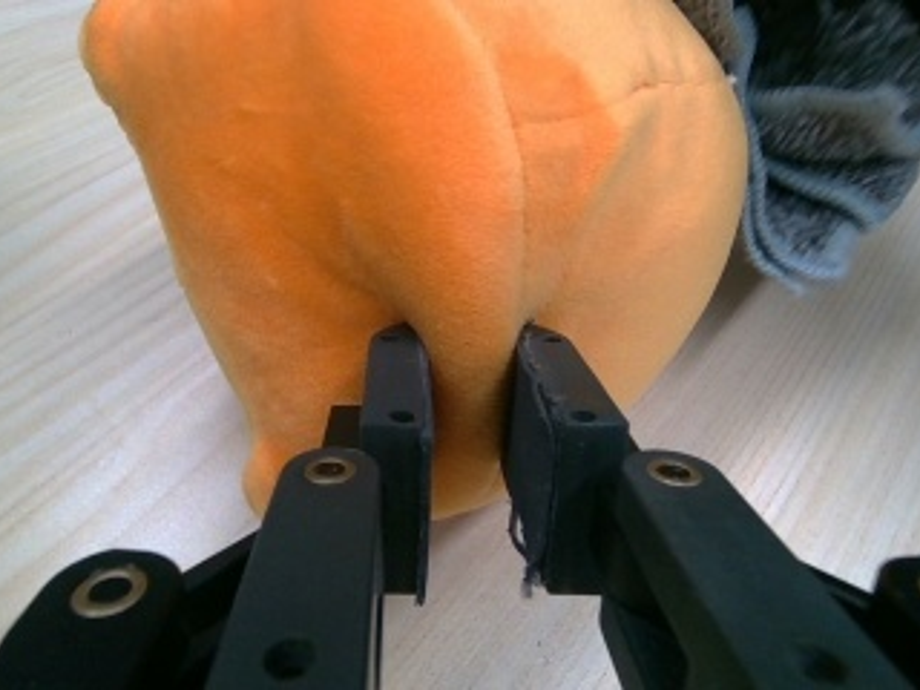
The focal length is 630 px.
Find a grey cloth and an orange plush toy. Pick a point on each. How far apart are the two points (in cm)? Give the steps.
Grey cloth: at (829, 61), depth ≈ 15.2 cm
Orange plush toy: at (449, 165), depth ≈ 8.4 cm
Offset in the image plane ≈ 10.8 cm
Depth offset = 15.2 − 8.4 = 6.8 cm
Total distance = √(offset in the image plane² + depth offset²) = √(10.8² + 6.8²) = 12.8 cm
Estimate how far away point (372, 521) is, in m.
0.061
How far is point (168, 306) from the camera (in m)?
0.186
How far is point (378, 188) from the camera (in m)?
0.087
